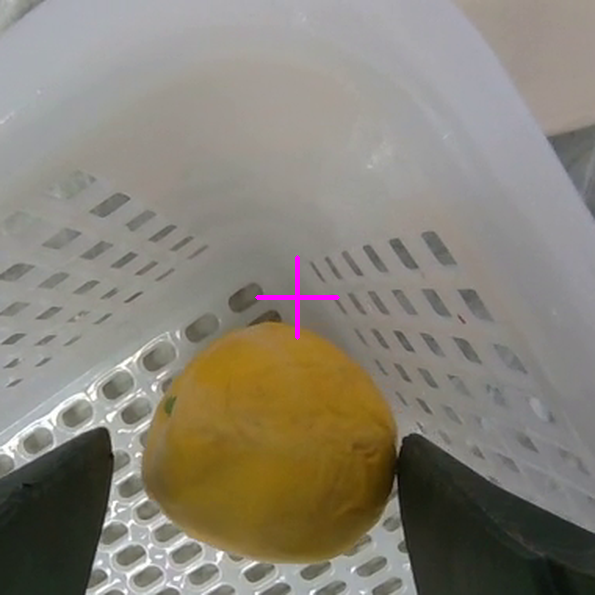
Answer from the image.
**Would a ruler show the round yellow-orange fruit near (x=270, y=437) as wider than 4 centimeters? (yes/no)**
Yes.

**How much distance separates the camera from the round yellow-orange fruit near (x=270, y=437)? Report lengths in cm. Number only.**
12.6

